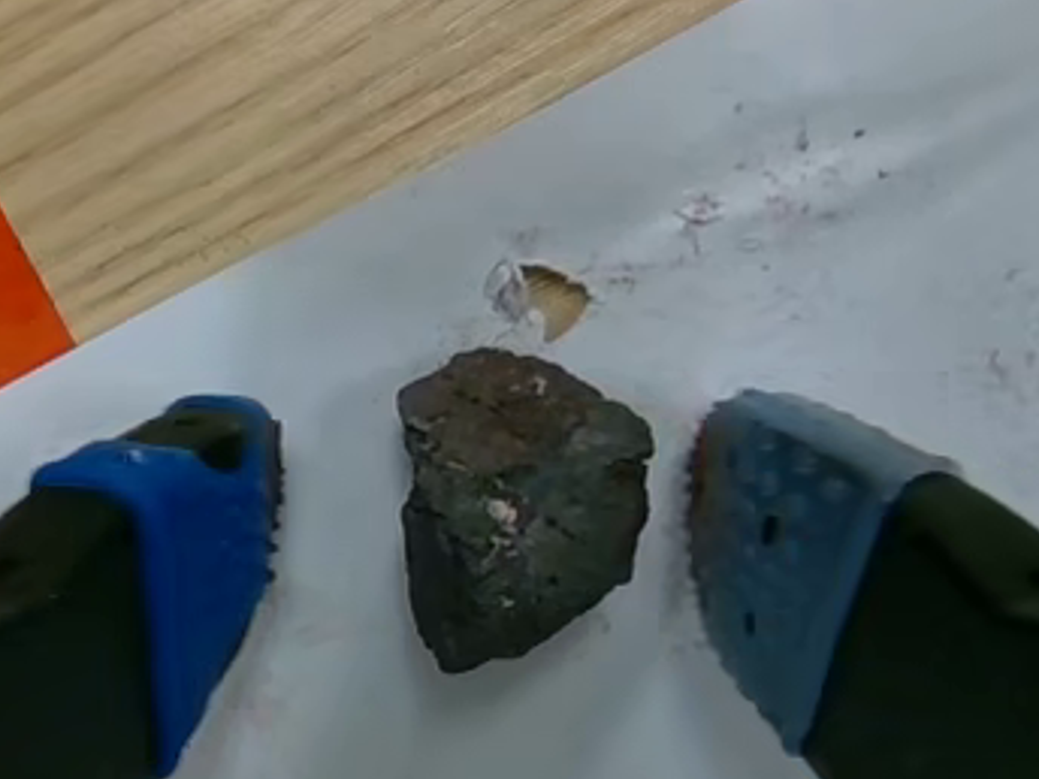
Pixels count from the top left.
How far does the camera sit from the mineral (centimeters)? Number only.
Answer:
10.6
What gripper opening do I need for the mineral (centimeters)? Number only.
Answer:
2.2
